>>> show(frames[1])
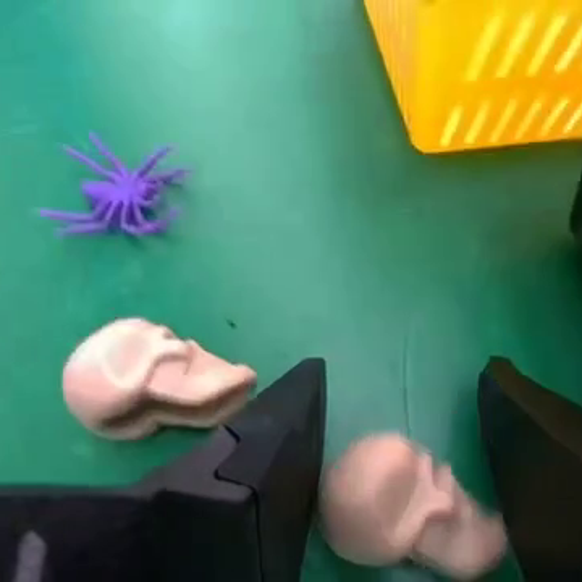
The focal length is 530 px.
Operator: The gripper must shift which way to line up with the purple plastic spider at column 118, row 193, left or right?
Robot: left
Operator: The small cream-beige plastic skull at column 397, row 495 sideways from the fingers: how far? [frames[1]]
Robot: left 0.3 cm
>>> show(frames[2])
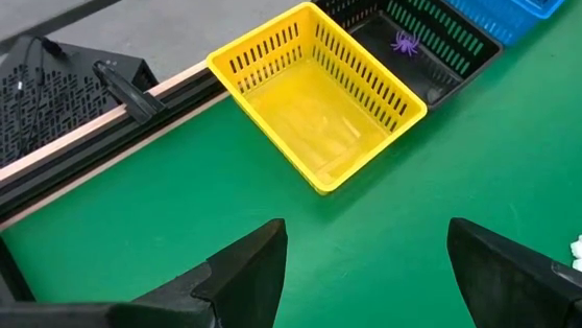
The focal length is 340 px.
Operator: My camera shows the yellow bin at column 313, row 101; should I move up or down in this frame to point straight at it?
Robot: up
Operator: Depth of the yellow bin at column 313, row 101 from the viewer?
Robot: 32.1 cm
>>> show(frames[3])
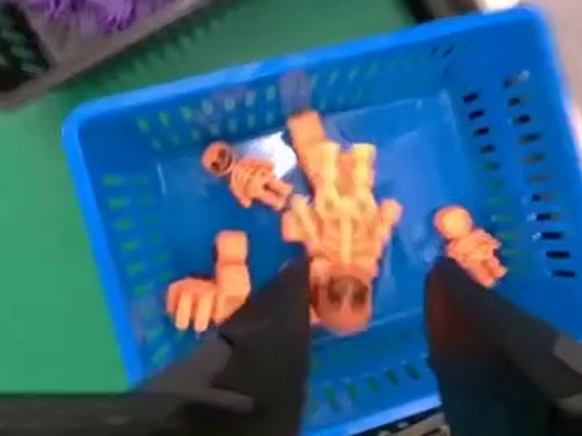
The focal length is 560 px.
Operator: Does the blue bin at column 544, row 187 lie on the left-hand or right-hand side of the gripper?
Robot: right
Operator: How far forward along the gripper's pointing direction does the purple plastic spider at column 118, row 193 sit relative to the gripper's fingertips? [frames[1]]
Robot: 3.3 cm
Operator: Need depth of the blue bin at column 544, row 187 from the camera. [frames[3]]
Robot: 19.6 cm
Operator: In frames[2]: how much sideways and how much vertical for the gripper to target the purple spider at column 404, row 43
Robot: right 6.1 cm and up 6.7 cm
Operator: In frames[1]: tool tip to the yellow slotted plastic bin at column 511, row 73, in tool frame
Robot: right 2.8 cm, up 6.1 cm and forward 4.2 cm
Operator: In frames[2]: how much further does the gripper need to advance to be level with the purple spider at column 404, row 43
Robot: 29.2 cm
